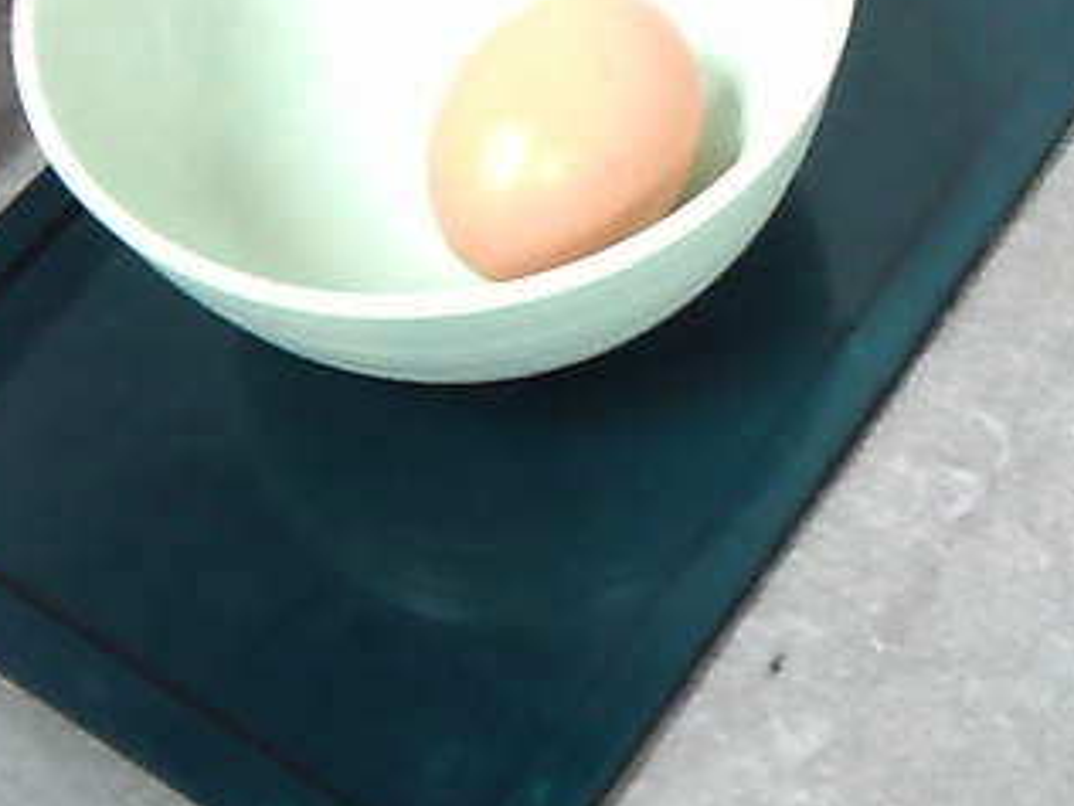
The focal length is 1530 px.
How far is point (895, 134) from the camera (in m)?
0.302
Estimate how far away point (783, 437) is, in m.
0.273
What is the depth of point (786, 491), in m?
0.269
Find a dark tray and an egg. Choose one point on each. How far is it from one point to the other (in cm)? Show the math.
Dark tray: at (392, 617), depth ~ 26.5 cm
Egg: at (572, 113), depth ~ 25.6 cm
Difference across the image ~ 9.0 cm
Depth difference = 26.5 - 25.6 = 0.9 cm
Total distance = sqrt(difference across the image**2 + depth difference**2) = sqrt(9.0**2 + 0.9**2) = 9.0 cm
